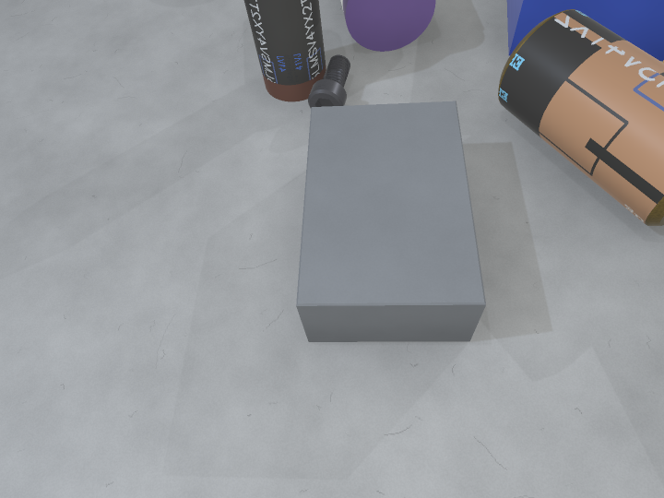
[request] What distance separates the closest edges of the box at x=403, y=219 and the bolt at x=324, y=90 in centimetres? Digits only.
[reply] 3.5
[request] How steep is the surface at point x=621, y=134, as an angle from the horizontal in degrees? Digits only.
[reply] 57
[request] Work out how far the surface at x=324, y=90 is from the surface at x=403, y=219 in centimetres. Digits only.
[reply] 12.9
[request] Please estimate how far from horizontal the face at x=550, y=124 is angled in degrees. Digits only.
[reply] 89
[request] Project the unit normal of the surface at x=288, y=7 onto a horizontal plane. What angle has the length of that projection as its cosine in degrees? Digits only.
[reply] 0
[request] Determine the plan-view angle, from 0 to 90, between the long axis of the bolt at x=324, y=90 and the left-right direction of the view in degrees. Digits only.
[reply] 76
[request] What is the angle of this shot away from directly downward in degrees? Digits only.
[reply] 32
